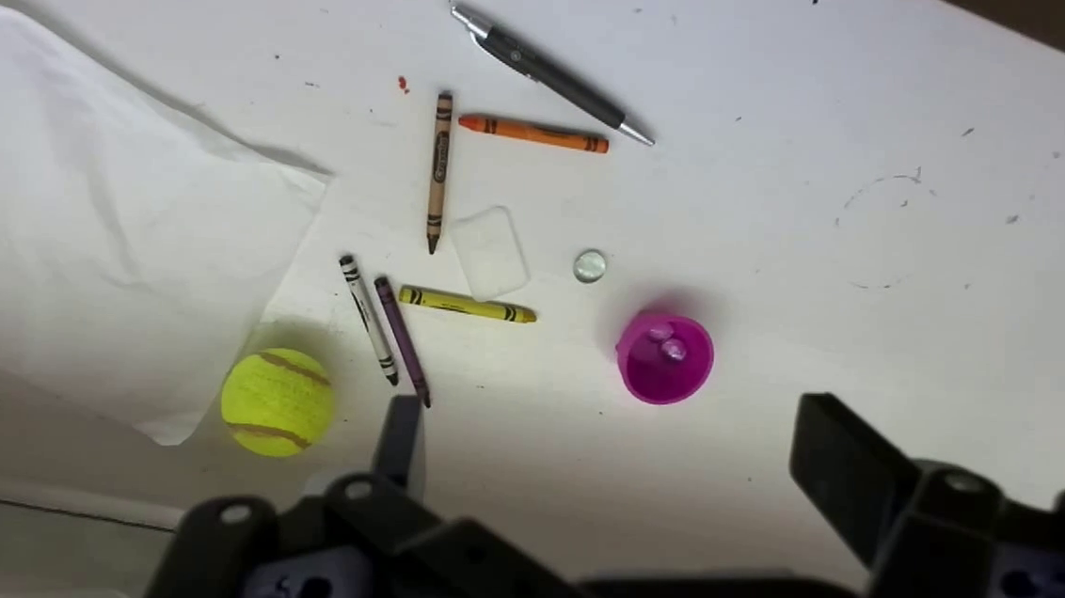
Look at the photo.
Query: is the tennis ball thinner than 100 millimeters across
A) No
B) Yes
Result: B
